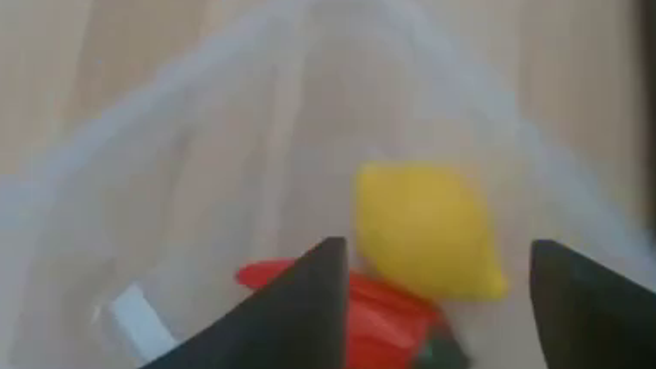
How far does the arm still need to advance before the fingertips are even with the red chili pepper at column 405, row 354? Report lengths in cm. 5.7 cm.
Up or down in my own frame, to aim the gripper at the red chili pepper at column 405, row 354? Down.
